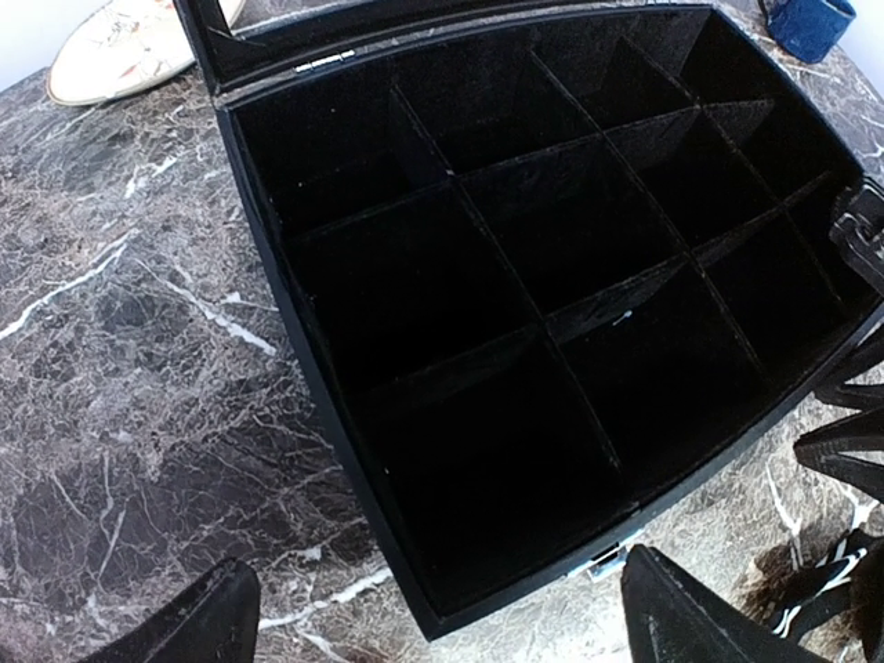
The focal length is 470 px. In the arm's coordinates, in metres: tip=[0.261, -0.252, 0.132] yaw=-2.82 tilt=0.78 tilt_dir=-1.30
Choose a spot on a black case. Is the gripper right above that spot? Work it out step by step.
Black case: pixel (557, 272)
Spot straight below the gripper: (431, 558)
Gap right in the image ≈ 0.066 m
Gap up in the image ≈ 0.130 m
Image right, in the arm's axes = (cos(yaw), sin(yaw)) = (cos(-2.82), sin(-2.82)) = (-0.949, -0.316)
Image up, in the arm's axes = (-sin(yaw), cos(yaw)) = (0.316, -0.949)
Move = gap right × image right + gap up × image up = 0.066 × (-0.949, -0.316) + 0.130 × (0.316, -0.949) = (-0.022, -0.144) m
Goal = tip + move = (0.261, -0.252) + (-0.022, -0.144) = (0.239, -0.396) m
Distance to move = √((-0.022)² + (-0.144)²) = 0.146 m
Lined up (within 0.02 m)? 0.146 ≥ 0.02, so no
